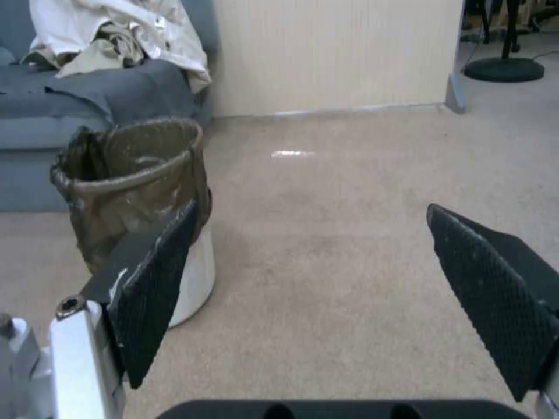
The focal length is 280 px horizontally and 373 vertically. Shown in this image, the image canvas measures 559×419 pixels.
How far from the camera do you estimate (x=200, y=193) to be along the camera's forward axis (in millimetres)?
495

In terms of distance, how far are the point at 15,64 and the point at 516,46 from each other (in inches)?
115.05

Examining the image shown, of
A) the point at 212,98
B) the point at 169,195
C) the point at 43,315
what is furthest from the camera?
the point at 212,98

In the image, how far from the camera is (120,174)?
0.57 m

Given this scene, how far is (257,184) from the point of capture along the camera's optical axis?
3.003 ft

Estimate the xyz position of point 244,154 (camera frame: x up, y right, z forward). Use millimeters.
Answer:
(170, -130, 1097)

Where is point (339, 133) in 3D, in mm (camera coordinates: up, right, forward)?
(246, 251, 1170)

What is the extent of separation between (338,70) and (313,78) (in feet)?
0.39

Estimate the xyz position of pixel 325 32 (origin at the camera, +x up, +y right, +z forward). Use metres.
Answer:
(0.606, 0.208, 1.266)

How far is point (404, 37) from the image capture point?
4.061ft

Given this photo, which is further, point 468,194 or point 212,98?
point 212,98

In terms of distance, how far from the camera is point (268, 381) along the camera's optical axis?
0.42 meters

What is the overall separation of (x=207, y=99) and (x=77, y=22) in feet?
1.75

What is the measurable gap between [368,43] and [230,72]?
648 mm

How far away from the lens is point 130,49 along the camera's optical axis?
988 millimetres

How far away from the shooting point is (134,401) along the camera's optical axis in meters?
0.43

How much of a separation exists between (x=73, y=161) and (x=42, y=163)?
0.49 meters

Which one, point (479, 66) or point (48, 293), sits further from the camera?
point (479, 66)

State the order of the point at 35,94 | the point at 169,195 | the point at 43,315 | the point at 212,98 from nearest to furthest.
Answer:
the point at 169,195 → the point at 43,315 → the point at 35,94 → the point at 212,98

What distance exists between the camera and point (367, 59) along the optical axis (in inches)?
50.67

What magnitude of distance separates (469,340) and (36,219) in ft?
3.74

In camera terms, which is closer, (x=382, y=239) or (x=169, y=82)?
(x=382, y=239)

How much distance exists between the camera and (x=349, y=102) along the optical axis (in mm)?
1363
